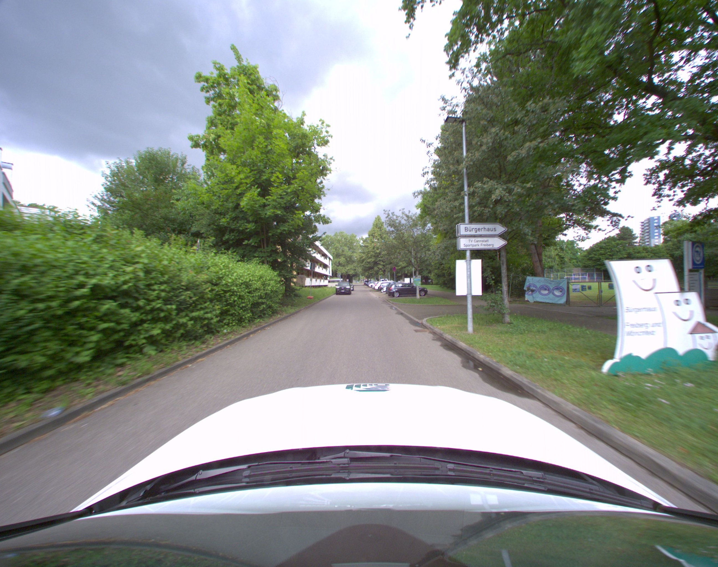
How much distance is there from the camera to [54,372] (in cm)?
342

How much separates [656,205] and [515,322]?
13740 millimetres

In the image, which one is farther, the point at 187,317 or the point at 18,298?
the point at 187,317

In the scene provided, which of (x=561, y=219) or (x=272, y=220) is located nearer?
(x=272, y=220)

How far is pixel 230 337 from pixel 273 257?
7.95m

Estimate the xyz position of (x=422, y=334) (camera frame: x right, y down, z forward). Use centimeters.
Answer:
(180, 159, 828)

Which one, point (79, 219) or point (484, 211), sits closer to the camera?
point (79, 219)

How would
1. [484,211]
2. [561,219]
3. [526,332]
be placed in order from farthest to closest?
[561,219]
[484,211]
[526,332]

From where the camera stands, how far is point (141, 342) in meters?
4.70

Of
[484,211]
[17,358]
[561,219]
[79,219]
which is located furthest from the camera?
[561,219]

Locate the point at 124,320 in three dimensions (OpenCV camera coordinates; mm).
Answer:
(-3946, 629, 4422)

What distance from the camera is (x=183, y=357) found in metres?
5.22

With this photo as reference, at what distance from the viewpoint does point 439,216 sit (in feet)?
32.7

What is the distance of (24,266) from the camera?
10.6 feet

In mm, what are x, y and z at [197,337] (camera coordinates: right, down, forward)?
(-3906, 1284, 6302)

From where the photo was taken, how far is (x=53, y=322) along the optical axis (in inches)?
135

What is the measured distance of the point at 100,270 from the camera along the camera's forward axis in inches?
162

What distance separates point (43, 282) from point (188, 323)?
2.60 m

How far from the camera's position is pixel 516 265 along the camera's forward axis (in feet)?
76.1

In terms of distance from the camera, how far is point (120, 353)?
4.51 m

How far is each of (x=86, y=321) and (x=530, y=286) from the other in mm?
22180

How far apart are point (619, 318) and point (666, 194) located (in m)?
16.3

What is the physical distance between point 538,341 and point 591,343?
0.98m
